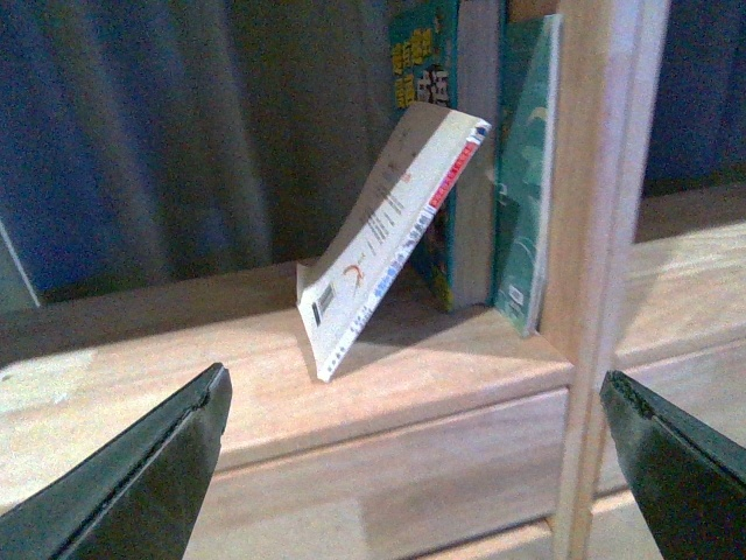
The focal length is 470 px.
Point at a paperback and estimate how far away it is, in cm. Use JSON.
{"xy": [389, 233], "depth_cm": 32.6}
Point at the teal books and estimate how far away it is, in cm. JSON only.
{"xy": [525, 209], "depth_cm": 33.5}
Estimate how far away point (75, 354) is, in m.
0.414
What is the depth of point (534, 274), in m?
0.339
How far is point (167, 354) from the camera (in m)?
0.399
